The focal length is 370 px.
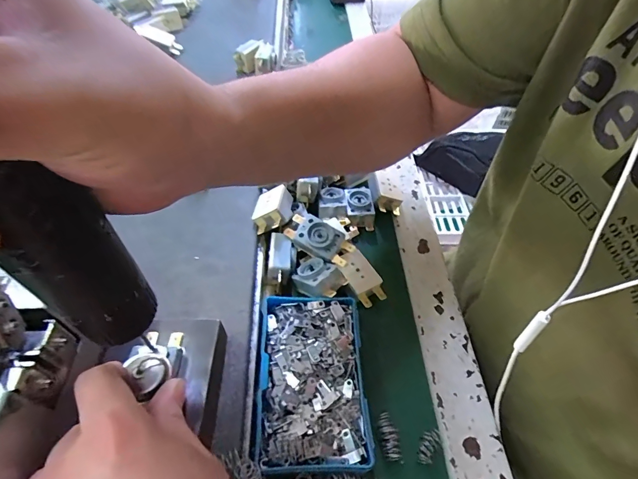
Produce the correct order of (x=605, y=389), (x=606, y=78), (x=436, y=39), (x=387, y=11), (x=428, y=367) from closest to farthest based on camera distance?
1. (x=606, y=78)
2. (x=605, y=389)
3. (x=436, y=39)
4. (x=428, y=367)
5. (x=387, y=11)

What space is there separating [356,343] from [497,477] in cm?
11.9

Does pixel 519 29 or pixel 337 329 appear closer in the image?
pixel 519 29

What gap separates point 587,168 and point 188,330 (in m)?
0.26

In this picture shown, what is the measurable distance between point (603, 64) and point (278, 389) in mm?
264

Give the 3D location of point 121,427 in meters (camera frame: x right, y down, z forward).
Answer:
(-0.076, 0.072, 0.140)

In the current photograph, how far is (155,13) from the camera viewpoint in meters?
0.50

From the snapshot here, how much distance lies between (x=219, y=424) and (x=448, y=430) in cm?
15.1

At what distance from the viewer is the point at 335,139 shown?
0.20m

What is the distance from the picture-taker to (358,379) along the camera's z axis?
25.2cm

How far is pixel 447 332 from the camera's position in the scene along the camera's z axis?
0.960 feet

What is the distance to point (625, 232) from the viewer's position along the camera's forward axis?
198 mm

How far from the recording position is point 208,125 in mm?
137

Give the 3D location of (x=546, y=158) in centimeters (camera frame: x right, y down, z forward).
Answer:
(13.9, -5.0, 22.5)

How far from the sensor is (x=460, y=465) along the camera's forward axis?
0.24 metres

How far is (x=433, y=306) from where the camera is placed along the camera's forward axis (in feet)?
1.01

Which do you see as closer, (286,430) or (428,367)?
(286,430)

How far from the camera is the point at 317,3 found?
785 mm

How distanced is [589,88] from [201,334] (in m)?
0.26

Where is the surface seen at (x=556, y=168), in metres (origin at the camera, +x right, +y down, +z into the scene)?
(0.145, -0.043, 0.224)

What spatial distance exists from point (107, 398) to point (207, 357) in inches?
2.82

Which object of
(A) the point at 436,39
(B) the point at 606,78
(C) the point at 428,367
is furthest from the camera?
(C) the point at 428,367

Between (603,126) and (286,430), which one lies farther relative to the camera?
(286,430)
